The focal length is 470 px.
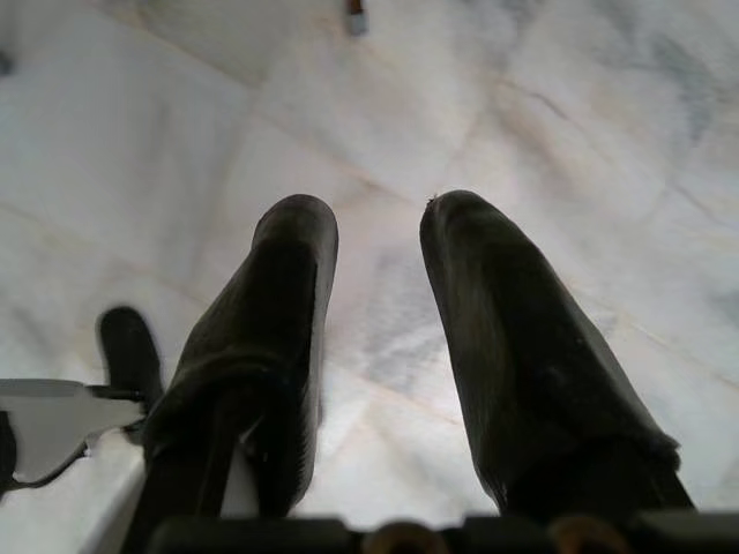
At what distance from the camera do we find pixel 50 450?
365 millimetres

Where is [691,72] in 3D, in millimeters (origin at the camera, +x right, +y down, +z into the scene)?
(427, -263, 617)

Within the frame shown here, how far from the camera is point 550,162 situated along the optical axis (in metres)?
0.619

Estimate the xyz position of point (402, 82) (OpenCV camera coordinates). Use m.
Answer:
(0.043, -0.242, 0.601)

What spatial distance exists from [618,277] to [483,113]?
0.290 meters

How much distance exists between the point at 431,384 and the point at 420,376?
0.72 inches

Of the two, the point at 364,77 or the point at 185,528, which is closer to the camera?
the point at 185,528

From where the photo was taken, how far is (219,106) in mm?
596

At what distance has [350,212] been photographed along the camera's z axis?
0.613m

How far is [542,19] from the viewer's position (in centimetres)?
60.2

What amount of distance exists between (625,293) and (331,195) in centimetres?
42.3

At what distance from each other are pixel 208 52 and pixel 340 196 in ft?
0.806

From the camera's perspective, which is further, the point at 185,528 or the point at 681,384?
the point at 681,384

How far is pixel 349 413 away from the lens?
24.94 inches

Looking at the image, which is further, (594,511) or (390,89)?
(390,89)

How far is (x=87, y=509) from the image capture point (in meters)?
0.637

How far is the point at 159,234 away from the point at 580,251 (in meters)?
0.560

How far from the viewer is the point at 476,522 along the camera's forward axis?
0.054 meters

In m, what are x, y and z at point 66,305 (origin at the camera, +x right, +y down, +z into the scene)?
(-0.399, 0.046, 0.613)

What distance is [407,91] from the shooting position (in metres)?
0.603

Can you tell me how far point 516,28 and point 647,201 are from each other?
0.290 m
